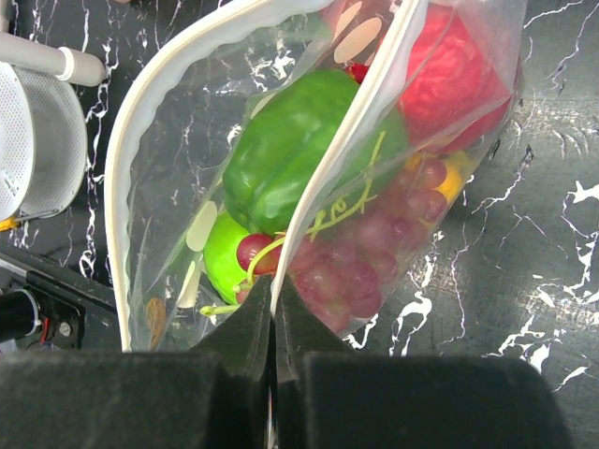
The point at [548, 213] vs the point at [34, 316]: is the first one nearer the camera? (yes/no)
Answer:
Yes
What depth does the camera see the point at [374, 341] at, in centimetres? Leave out the unit.
Answer:
34.9
What's the z-distance of the point at [92, 256] from the camera, in centimetres? Leave out the unit.
Answer:
48.7
